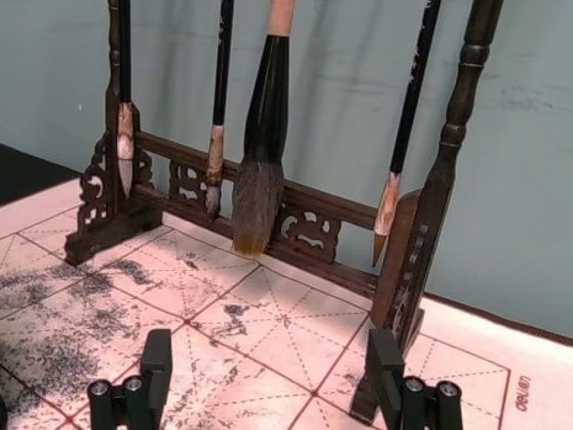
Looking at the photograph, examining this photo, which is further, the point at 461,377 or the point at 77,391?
the point at 461,377

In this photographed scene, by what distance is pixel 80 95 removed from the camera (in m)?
0.531

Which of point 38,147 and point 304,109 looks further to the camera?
point 38,147

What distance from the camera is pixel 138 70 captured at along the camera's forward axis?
1.583 feet

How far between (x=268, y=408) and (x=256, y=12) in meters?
0.310

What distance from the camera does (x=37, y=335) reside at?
31.1 cm

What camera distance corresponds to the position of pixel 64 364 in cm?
29.4

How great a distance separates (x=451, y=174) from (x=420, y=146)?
12.5cm

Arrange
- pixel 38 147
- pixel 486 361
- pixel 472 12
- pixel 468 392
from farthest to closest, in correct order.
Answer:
pixel 38 147, pixel 486 361, pixel 468 392, pixel 472 12

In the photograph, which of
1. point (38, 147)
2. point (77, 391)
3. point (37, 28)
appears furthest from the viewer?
point (38, 147)

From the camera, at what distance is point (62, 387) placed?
0.278 m

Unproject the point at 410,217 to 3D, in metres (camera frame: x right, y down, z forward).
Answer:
(0.069, 0.001, 0.280)

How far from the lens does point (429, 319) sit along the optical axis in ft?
1.256

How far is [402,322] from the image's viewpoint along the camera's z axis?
293 millimetres

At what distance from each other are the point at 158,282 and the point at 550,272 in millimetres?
295

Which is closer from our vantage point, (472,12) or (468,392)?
(472,12)

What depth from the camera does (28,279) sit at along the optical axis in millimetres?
363

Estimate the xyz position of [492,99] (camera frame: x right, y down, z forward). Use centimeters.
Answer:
(14.6, -8.3, 35.3)

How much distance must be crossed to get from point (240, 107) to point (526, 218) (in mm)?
252

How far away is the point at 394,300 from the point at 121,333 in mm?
181

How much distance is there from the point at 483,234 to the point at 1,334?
0.353m

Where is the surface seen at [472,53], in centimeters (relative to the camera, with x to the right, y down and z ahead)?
(8.9, -7.8, 23.7)

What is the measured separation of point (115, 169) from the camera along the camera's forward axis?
0.391 m
